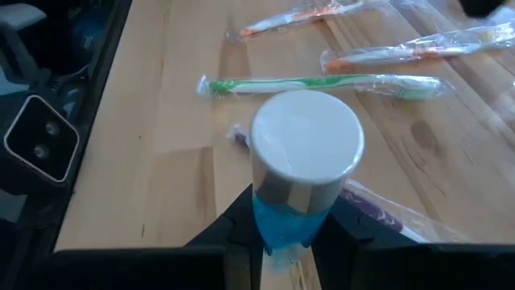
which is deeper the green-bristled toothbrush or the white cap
The green-bristled toothbrush
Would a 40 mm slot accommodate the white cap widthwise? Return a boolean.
True
